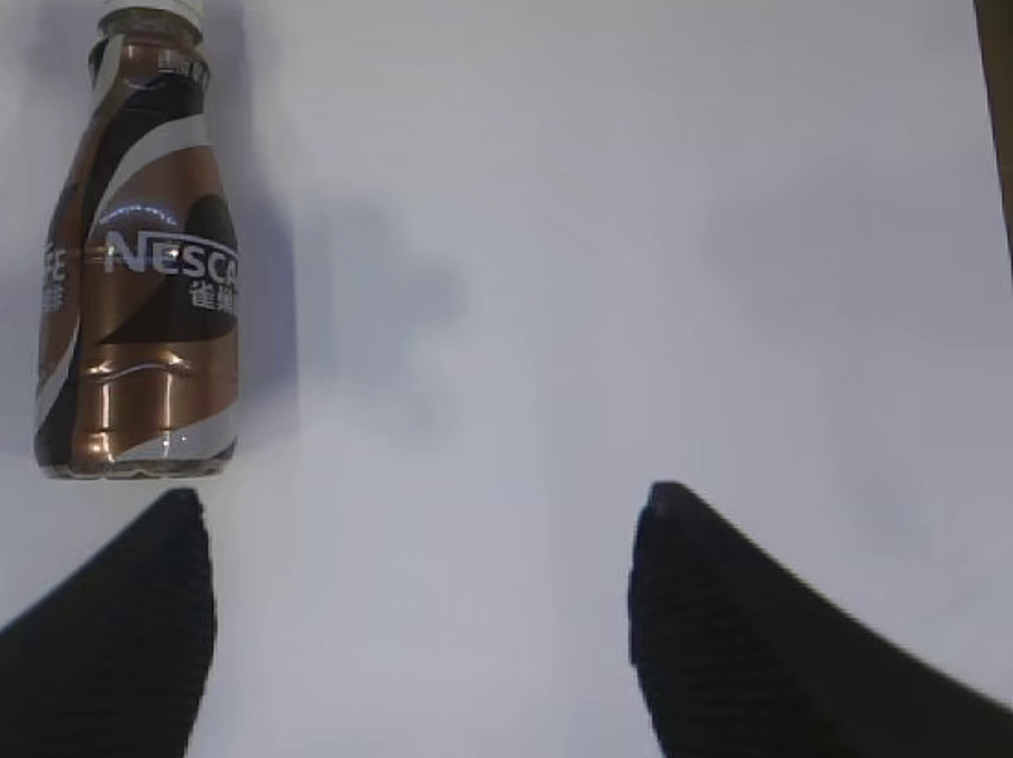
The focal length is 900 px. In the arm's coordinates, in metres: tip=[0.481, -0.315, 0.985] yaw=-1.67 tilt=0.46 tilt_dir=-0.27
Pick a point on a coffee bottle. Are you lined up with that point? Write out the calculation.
Coffee bottle: at (139, 337)
Where the gripper would land: (359, 411)
Gap right in the picture ≈ -0.064 m
Gap up in the picture ≈ 0.025 m
Picture right, in the arm's axes = (cos(yaw), sin(yaw)) = (cos(-1.67), sin(-1.67)) = (-0.099, -0.995)
Picture up, in the arm's axes = (-sin(yaw), cos(yaw)) = (0.995, -0.099)
Move = gap right × picture right + gap up × picture up = -0.064 × (-0.099, -0.995) + 0.025 × (0.995, -0.099) = (0.031, 0.061) m
Target = tip + move = (0.481, -0.315) + (0.031, 0.061) = (0.512, -0.254) m
Length of the move = √(0.031² + 0.061²) = 0.068 m
Lined up (within 0.02 m)? 0.068 ≥ 0.02, so no
